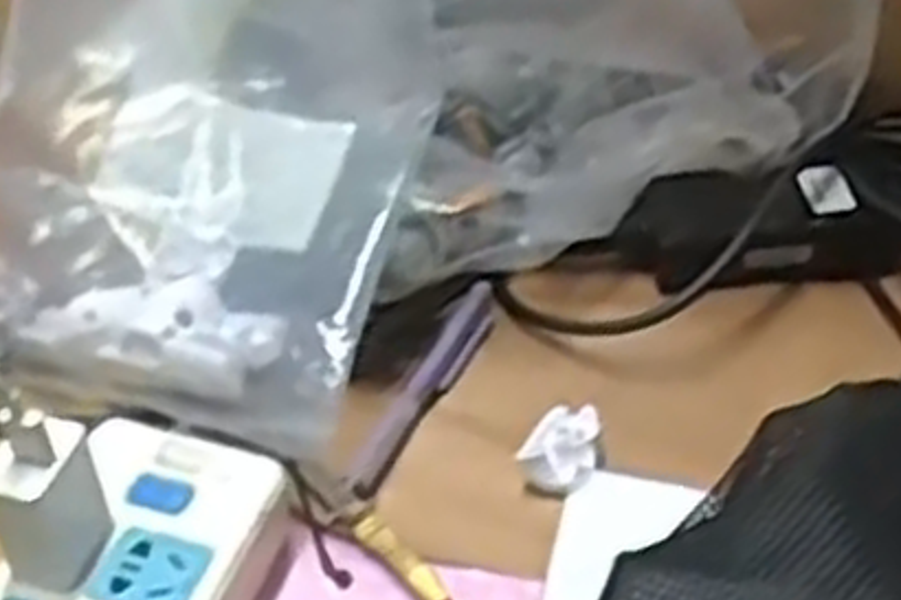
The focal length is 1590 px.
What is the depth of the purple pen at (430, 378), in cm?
64.3
